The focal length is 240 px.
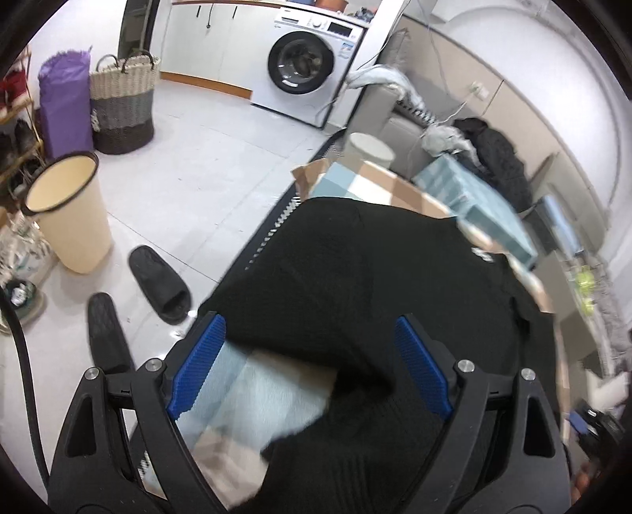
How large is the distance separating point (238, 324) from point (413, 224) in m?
0.325

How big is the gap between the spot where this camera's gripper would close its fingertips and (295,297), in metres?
0.052

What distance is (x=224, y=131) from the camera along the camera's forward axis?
1.497m

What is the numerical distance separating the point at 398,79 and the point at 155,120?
178.8cm

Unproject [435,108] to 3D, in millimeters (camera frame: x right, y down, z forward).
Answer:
(1209, -1340, 1780)

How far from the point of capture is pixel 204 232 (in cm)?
94.0

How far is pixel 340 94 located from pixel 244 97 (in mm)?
957

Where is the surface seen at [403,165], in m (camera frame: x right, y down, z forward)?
(0.724, -0.645, 1.672)

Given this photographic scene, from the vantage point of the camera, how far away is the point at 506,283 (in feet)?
1.342

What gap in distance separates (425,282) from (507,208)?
1.666 meters

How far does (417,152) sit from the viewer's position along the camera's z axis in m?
1.557

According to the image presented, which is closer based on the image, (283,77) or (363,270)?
(363,270)

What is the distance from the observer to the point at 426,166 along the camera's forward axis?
1604 mm

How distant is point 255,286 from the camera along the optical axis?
191mm

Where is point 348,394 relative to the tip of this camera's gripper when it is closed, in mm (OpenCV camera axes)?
(30, 70, 26)

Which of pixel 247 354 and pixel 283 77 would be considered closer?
pixel 247 354

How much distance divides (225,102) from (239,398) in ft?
7.585

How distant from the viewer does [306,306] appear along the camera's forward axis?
17.6 cm

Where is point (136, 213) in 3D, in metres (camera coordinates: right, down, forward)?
(-0.750, -0.166, 0.873)

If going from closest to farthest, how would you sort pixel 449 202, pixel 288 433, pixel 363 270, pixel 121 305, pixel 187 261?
pixel 288 433, pixel 363 270, pixel 121 305, pixel 187 261, pixel 449 202

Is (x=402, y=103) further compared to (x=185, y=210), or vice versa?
(x=402, y=103)

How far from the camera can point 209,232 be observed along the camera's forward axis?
94.9 centimetres

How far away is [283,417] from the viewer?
152 millimetres

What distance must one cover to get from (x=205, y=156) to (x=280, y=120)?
35.36 inches

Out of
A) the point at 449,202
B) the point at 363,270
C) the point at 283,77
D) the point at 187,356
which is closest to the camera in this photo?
the point at 187,356

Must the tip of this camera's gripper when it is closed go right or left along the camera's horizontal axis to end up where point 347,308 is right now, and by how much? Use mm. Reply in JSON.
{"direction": "right", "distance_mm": 33}

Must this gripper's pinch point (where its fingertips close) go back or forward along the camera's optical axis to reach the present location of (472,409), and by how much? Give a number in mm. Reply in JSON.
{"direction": "back", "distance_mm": 83}
